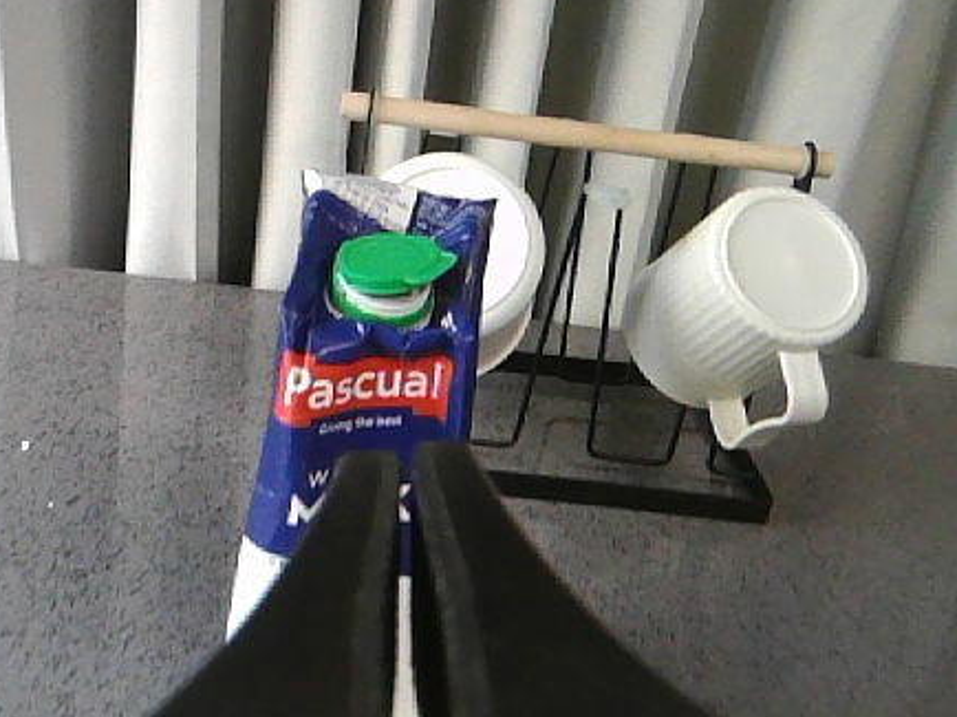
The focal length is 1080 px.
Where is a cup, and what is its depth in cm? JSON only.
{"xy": [735, 309], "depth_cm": 46.1}
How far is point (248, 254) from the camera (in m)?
0.73
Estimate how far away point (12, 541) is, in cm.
46.6
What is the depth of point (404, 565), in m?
0.26
